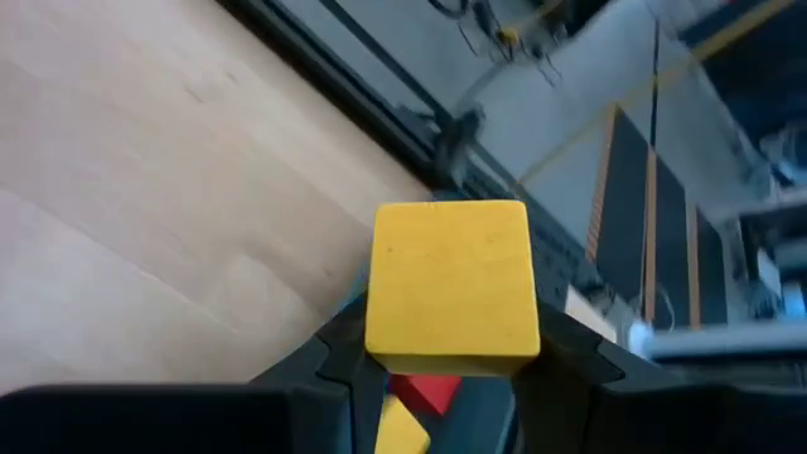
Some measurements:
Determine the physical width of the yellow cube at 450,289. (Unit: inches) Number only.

1.3

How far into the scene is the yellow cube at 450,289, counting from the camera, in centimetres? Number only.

8.0

